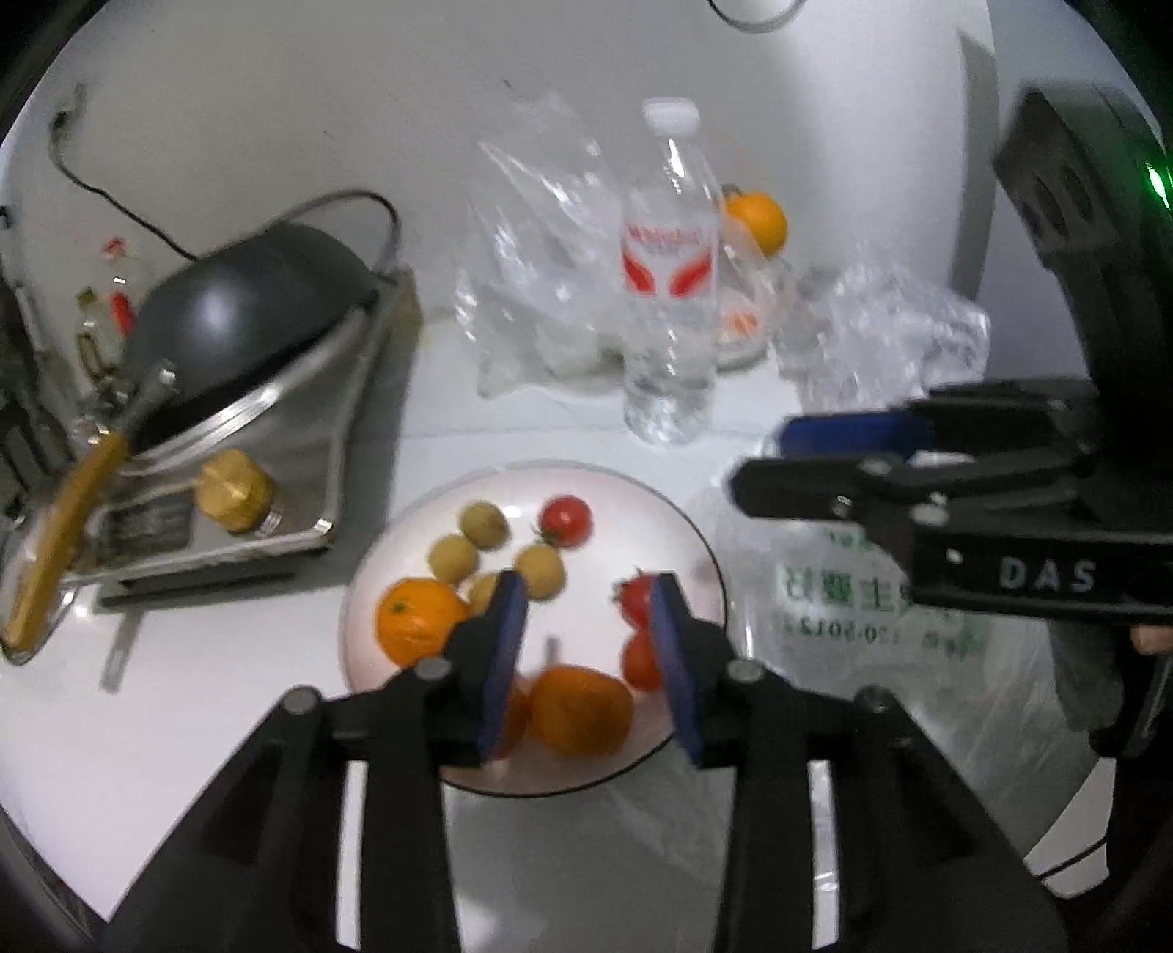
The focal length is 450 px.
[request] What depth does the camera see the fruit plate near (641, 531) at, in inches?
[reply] 9.1in
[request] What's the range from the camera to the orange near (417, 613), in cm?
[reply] 16.9cm
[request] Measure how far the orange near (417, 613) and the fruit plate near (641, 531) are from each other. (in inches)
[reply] 4.7in
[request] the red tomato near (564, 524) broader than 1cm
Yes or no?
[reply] yes
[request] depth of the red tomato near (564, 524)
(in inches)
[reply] 8.9in
